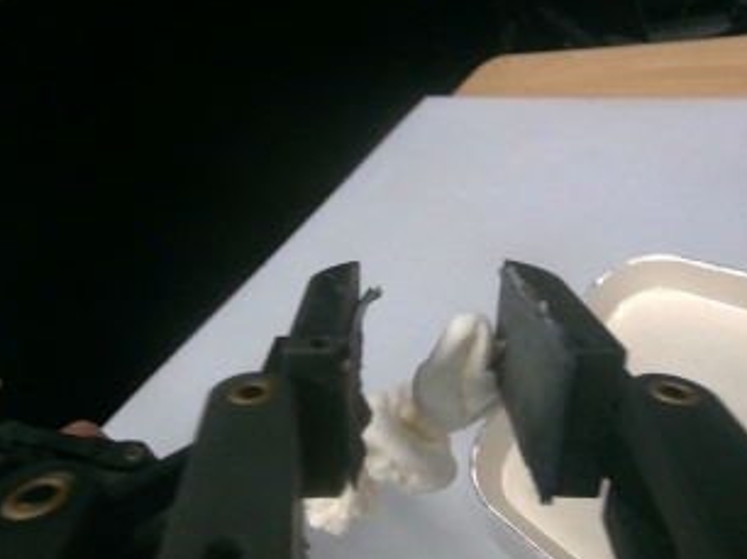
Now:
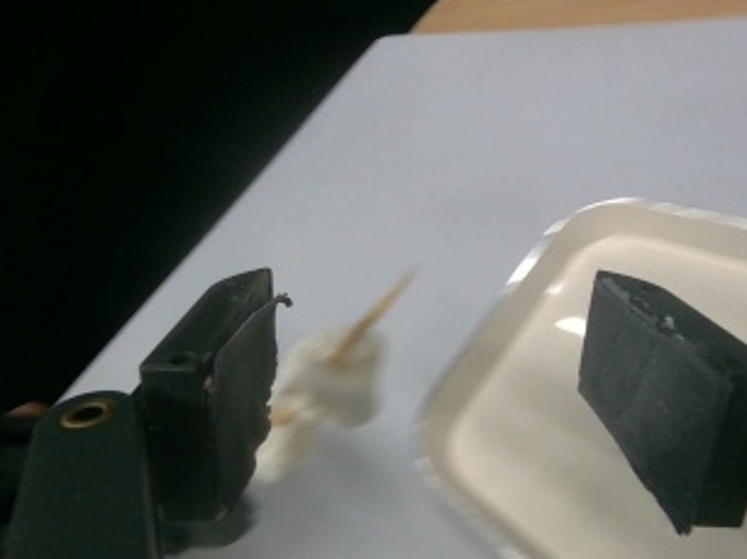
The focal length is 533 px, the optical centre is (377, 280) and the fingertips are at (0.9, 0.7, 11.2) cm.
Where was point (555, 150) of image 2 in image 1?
[598, 208]
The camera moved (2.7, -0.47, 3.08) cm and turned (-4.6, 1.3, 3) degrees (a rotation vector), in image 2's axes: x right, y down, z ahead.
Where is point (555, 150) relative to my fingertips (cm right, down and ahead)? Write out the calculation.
Match in image 1: (598, 208)
Lens distortion: small
Without the rotation = (598, 208) rotated by (4.6, -1.3, -3) degrees = (582, 153)
Disparity in x = 582 - 555 = 27 px
Pixels from centre = 582 - 377 = 205 px
Depth = (focal length * move right - pixels from centre * move ahead) / disparity = (533 * 2.7 - 205 * 3.08) / 27 = (1439.1 - 631.4) / 27 = 807.7 / 27 = 29.9 cm
Right of the camera = (x - centre x) * depth / focal length = (555 - 377) * 29.9 / 533 = 10.0 cm
Down from the camera = (y - centre y) * depth / focal length = (150 - 280) * 29.9 / 533 = -7.3 cm
From the fingertips = (right, down, depth) - fingertips = (10.0, -7.3, 29.9) - (0.9, 0.7, 11.2) = (9.1, -8.0, 18.7) cm
Would closing now pinch that exact spot? no
